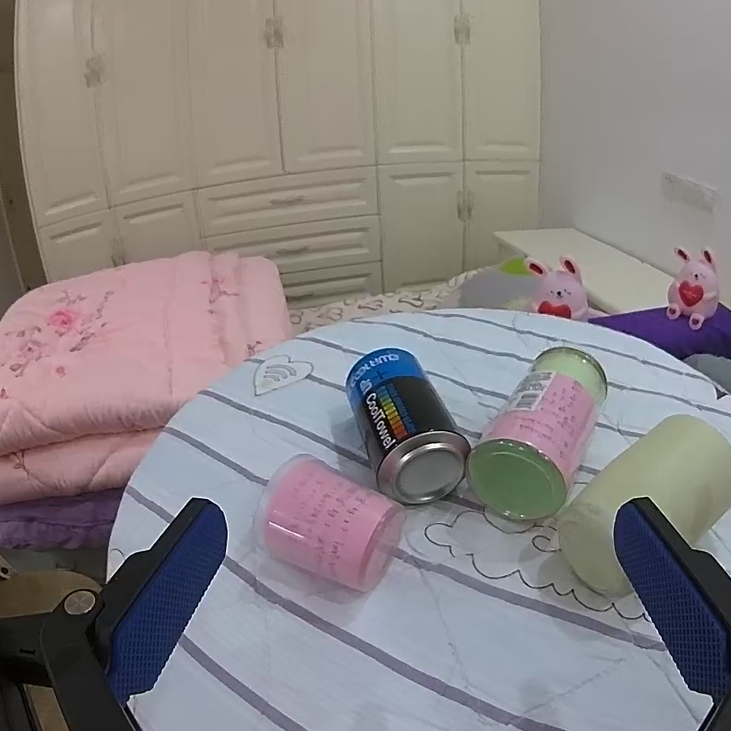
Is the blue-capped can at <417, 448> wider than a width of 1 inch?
yes
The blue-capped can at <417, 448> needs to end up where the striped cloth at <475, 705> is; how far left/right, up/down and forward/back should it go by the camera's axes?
1.1 inches to the right, then 4.5 inches down, then 4.1 inches back
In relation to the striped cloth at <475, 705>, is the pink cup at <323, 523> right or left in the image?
left
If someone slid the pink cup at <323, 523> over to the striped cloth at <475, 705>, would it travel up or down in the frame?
down
